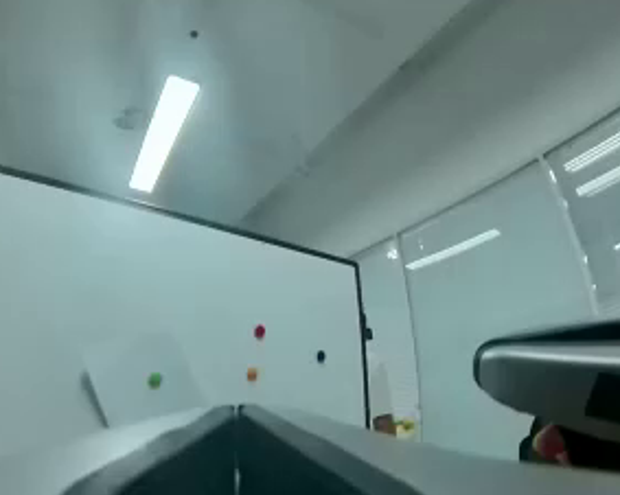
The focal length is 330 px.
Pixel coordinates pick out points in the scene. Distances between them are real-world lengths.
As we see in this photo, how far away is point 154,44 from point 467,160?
229.2cm

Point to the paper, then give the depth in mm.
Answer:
(125, 388), 576 mm

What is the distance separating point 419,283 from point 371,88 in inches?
61.83

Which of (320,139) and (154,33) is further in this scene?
(320,139)

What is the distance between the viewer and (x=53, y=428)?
45.8 cm

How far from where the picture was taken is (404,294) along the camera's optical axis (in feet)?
8.267

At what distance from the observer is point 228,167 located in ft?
10.561

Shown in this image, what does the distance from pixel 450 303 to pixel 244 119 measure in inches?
85.19

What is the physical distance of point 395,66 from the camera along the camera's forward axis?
2403mm

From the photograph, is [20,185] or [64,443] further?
[20,185]

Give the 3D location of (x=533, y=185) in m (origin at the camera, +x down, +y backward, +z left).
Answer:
(-0.363, -1.880, -1.350)

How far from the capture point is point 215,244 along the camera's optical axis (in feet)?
2.765

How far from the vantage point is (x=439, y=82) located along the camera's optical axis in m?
2.396

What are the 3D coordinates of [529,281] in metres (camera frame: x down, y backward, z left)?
(0.193, -1.857, -1.292)

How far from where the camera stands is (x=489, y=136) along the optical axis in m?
2.109

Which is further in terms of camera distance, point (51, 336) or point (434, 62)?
point (434, 62)

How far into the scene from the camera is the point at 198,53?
2076mm

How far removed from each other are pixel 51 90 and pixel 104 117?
1.605 ft
